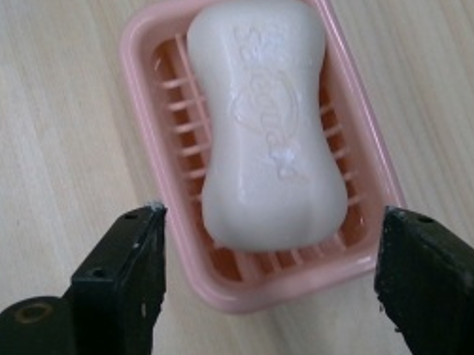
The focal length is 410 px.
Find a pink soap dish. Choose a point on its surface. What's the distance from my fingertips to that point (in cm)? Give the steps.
Where the fingertips would meet: at (264, 227), depth ~ 11.2 cm
Pink soap dish: at (244, 282), depth ~ 14.6 cm
Ahead = object depth - fingertip depth = 14.6 - 11.2 = 3.4 cm
Right of the fingertips ~ -0.4 cm
Down from the fingertips ~ 2.1 cm
Distance = sqrt(ahead**2 + right**2 + down**2) = sqrt(3.4**2 + (-0.4)**2 + 2.1**2) = 4.0 cm
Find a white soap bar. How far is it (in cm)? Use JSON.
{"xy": [274, 189], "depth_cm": 13.3}
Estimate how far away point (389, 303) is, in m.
0.095
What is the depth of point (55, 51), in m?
0.188
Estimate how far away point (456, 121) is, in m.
0.189
